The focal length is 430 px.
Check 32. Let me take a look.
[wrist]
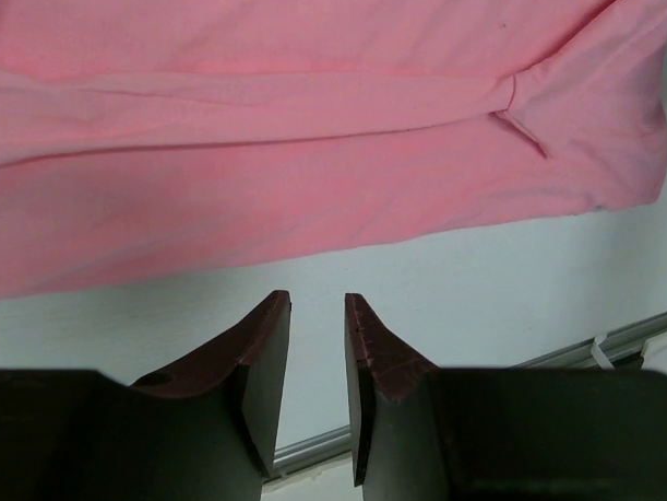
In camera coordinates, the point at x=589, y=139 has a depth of 13.3 inches.
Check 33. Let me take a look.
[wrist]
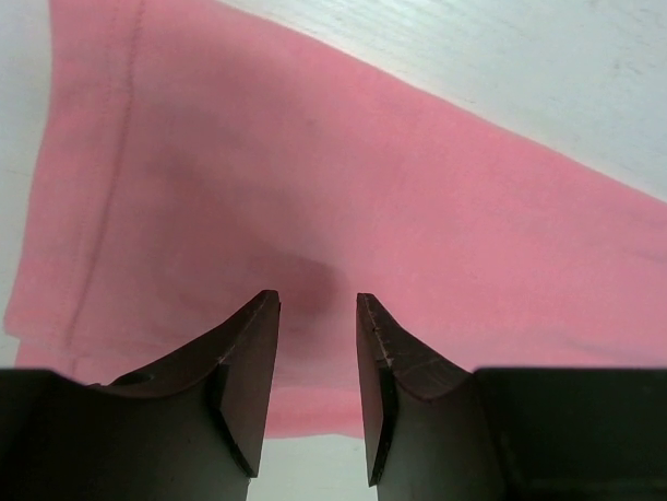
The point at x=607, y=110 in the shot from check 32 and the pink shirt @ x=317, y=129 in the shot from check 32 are 10.1 inches apart.
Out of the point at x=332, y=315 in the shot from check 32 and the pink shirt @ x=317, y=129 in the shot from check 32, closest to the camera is the pink shirt @ x=317, y=129 in the shot from check 32.
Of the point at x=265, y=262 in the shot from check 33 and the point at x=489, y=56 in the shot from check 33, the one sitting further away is the point at x=265, y=262 in the shot from check 33.
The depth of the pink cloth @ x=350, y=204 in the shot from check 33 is 6.9 inches.
